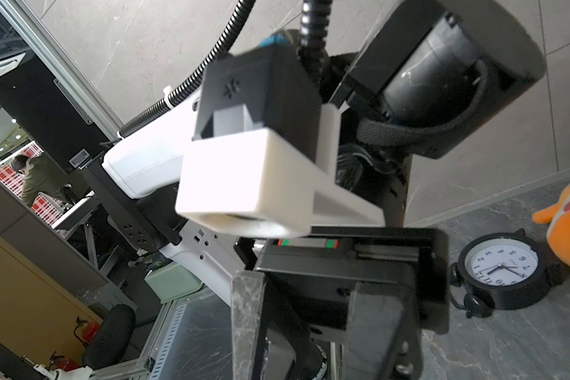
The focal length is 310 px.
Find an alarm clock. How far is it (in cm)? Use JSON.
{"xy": [507, 272], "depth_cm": 44.0}
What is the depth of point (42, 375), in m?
0.827
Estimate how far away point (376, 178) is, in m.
0.174
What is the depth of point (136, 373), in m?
0.806
